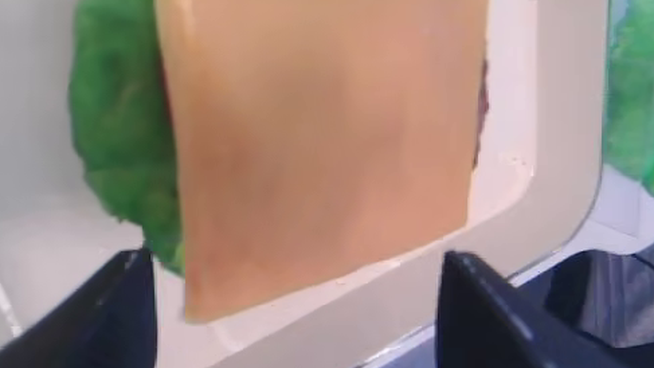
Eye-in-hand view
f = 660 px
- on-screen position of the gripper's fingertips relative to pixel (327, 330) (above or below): above
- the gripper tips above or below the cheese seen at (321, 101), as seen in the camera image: below
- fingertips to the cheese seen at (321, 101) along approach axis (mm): 41
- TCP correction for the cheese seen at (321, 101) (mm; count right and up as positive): (6, 20)
